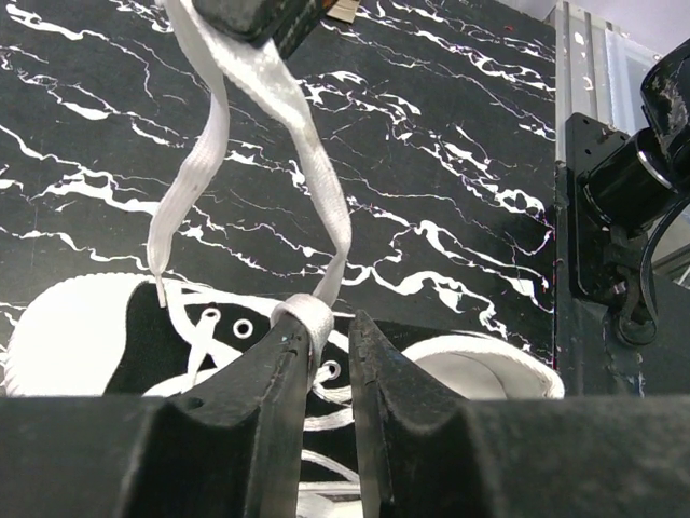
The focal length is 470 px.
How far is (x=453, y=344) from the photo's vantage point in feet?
0.673

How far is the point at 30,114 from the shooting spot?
0.915 ft

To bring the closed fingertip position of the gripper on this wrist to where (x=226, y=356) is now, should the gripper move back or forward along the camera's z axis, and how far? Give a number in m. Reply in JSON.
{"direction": "forward", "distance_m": 0.048}

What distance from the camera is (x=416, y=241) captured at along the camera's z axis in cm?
32.2

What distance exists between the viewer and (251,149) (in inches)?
12.45

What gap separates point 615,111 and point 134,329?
1.619 ft

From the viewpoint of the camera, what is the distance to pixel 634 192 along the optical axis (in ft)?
1.150

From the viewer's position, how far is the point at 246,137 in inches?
12.58

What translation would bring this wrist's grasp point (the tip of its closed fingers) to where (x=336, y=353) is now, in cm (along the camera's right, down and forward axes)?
(0.2, 2.1, 4.8)

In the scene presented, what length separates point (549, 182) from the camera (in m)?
0.392

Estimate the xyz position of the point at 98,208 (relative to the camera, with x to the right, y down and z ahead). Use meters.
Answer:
(-0.142, -0.029, 0.264)

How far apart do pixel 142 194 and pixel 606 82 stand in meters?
0.479

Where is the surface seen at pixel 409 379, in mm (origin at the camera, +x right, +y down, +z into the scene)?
(12, 23, 89)

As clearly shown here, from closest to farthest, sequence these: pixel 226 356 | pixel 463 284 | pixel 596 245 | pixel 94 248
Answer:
pixel 226 356 → pixel 94 248 → pixel 463 284 → pixel 596 245

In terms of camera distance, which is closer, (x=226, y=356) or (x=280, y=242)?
(x=226, y=356)

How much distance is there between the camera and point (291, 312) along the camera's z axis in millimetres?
139

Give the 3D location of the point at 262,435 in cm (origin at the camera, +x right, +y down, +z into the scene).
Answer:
(-1.3, 2.7, 7.0)

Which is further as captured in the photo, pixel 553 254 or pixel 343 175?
pixel 553 254

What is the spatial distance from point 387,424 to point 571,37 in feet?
1.912

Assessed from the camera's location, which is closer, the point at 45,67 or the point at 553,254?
the point at 45,67

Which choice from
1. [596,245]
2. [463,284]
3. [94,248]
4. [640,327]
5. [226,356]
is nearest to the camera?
[226,356]

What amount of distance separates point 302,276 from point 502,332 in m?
0.137

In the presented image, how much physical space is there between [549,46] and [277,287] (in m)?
0.418

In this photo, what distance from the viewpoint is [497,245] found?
34.1 centimetres

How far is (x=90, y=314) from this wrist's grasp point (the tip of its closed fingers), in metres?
0.115

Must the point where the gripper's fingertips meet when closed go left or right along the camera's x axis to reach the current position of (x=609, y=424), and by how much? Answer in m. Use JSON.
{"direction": "right", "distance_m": 0.024}

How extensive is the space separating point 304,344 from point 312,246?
0.556 ft
